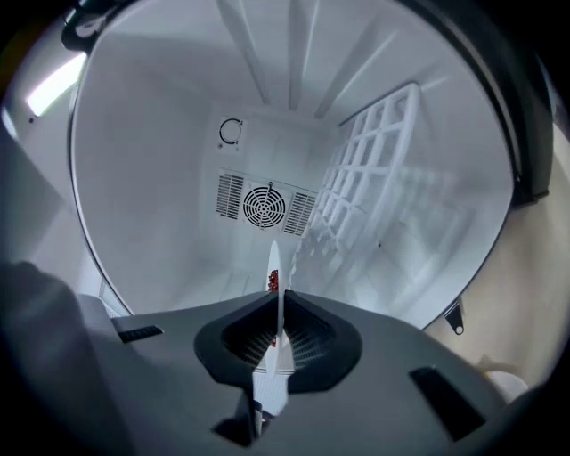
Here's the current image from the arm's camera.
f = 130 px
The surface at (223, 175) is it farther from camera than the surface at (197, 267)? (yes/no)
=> No.
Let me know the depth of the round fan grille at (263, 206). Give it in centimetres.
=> 24.9
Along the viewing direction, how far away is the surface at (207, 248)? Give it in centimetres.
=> 30.1
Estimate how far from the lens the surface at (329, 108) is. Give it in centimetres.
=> 13.1
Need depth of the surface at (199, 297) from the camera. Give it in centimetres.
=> 22.4
